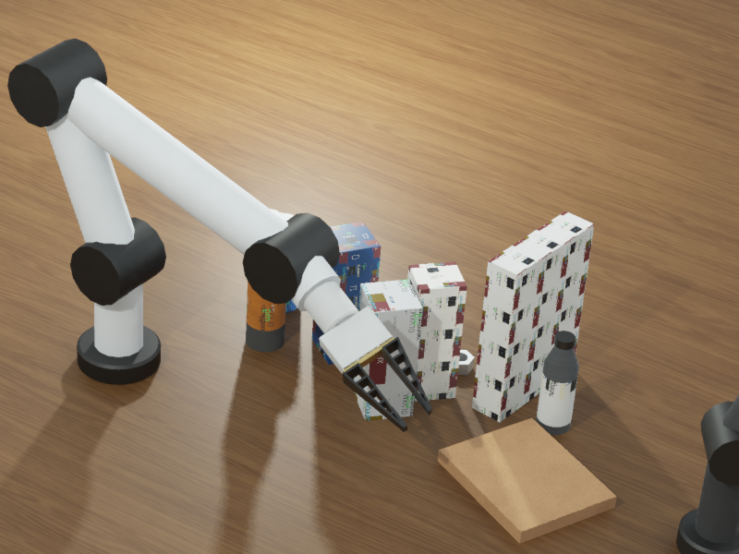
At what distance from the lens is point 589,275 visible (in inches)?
134.18

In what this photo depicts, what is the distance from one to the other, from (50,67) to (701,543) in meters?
1.114

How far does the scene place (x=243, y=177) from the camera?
3604 millimetres

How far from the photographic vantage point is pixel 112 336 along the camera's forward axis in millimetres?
3055

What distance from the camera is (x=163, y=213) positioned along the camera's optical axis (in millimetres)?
3488

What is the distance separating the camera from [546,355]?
10.131 ft

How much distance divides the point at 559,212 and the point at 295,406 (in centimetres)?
74.2

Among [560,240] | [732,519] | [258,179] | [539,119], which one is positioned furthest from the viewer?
[539,119]

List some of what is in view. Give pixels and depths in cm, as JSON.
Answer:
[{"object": "box", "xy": [439, 326], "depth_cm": 301.7}]

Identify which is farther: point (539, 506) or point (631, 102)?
point (631, 102)

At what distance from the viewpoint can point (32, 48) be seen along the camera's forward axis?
3.962m

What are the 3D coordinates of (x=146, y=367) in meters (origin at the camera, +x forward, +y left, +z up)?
(3.076, 0.334, -0.135)

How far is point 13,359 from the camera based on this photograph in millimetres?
3112

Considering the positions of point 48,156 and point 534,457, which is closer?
point 534,457

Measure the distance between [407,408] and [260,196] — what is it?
65.8 centimetres

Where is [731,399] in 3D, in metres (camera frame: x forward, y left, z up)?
(3.141, -0.552, -0.187)

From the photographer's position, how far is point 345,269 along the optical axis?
3062mm

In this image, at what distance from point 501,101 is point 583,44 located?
0.313 m
